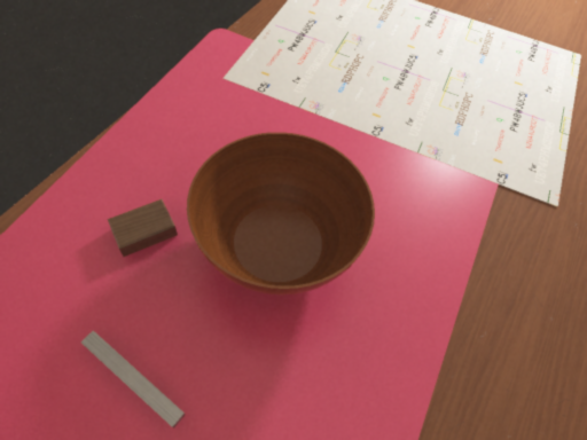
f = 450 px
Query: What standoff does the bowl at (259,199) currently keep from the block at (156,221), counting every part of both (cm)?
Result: Approx. 2.7 cm
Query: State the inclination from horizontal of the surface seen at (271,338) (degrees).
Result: Approx. 0°
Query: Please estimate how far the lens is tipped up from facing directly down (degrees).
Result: Approx. 32°
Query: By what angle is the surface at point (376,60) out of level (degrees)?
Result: Approx. 0°
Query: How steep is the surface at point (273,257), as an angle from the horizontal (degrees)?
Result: Approx. 0°
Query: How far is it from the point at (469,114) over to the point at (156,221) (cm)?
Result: Approx. 28.4 cm
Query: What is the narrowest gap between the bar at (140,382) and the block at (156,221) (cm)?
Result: Approx. 5.2 cm
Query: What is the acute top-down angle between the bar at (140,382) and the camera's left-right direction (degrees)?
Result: Approx. 37°
